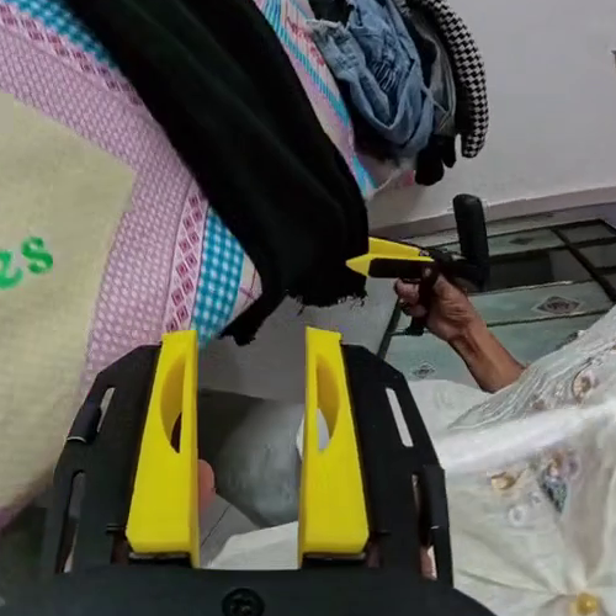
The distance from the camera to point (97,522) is 54 mm.
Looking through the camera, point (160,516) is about 58 mm away.
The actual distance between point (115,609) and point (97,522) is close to 24 mm.
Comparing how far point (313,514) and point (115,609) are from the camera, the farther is point (313,514).
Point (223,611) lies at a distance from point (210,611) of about 2 mm.
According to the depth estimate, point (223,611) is 40 mm from the camera.
